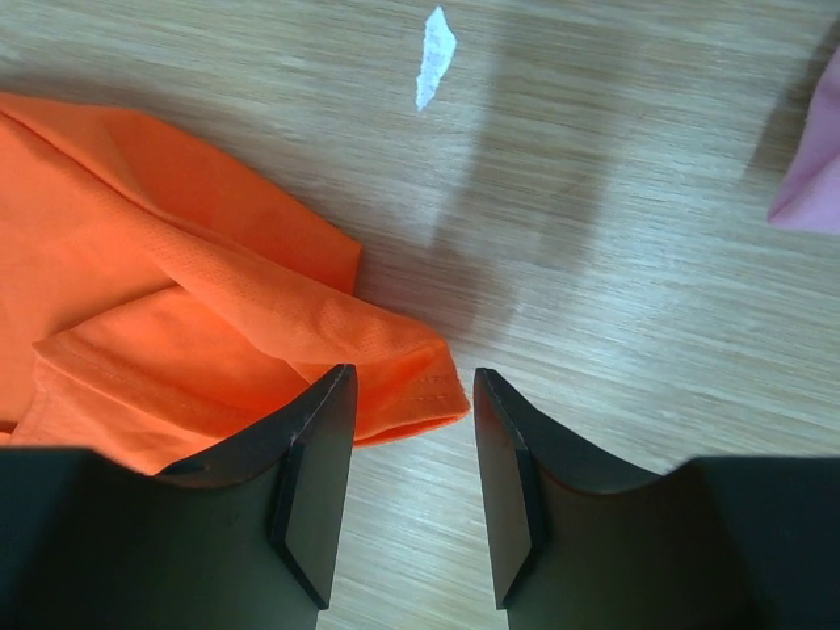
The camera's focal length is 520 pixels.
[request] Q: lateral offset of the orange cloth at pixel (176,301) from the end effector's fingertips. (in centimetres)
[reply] 10.6 to the left
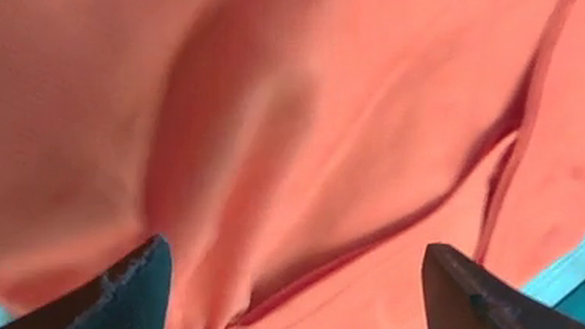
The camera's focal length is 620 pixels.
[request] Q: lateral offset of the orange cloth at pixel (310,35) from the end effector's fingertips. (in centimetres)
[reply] 0.3 to the right
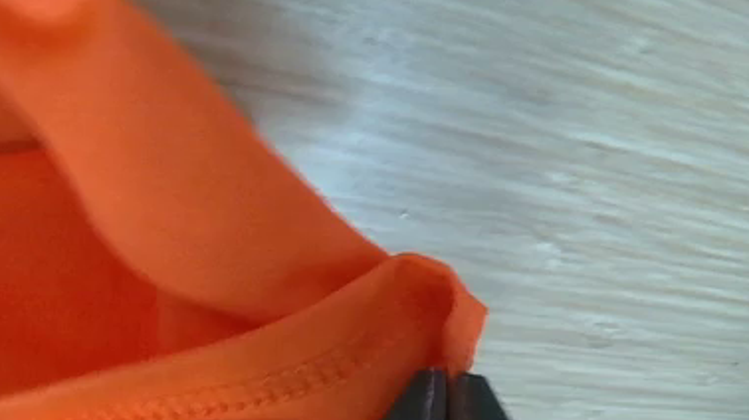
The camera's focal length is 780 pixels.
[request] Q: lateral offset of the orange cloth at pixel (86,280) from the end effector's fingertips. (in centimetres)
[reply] 9.2 to the left
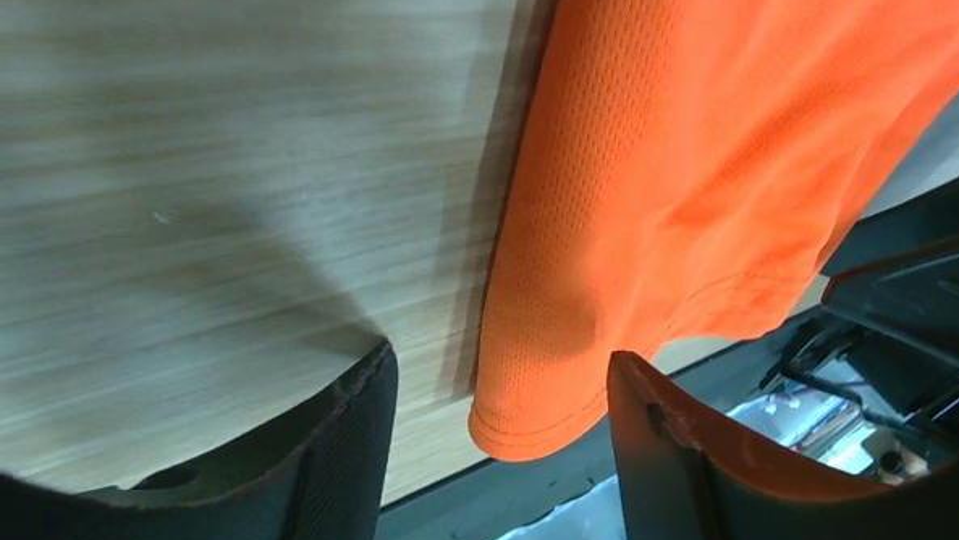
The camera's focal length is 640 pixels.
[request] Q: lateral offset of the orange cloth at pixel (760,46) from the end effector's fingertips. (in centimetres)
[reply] 5.3 to the right
